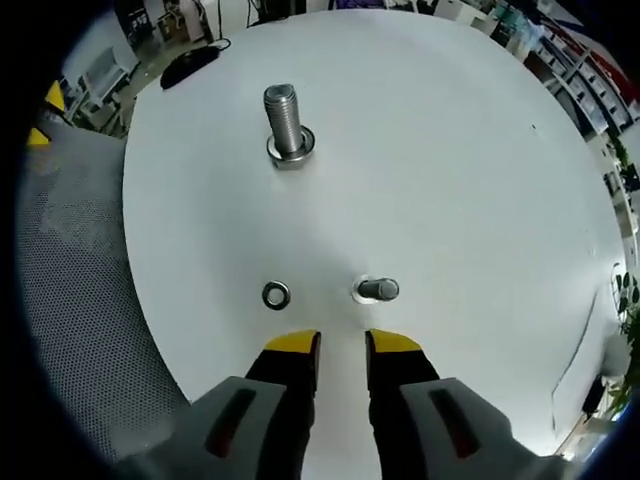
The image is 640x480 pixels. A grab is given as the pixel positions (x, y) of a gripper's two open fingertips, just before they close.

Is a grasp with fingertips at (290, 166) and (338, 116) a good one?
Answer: No

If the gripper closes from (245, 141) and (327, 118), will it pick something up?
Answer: Yes

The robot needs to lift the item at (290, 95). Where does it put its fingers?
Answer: [[255, 133], [315, 118]]

